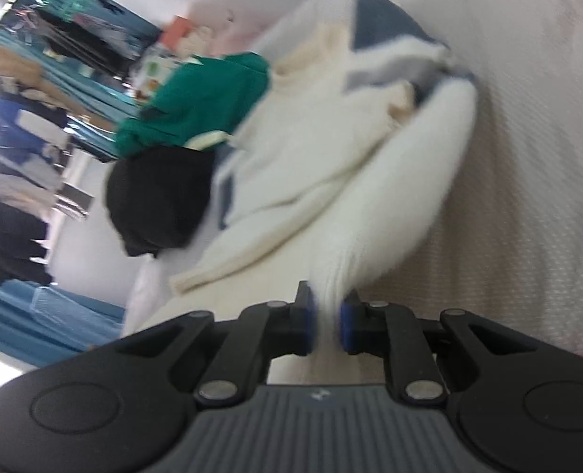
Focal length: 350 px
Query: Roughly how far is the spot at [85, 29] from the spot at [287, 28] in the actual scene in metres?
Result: 1.44 meters
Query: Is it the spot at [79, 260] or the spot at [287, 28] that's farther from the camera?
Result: the spot at [79, 260]
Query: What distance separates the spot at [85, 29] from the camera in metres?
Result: 1.45 meters
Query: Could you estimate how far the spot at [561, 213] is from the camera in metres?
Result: 0.21 meters
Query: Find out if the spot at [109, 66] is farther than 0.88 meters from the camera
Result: yep
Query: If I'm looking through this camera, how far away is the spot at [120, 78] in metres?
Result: 1.75 meters
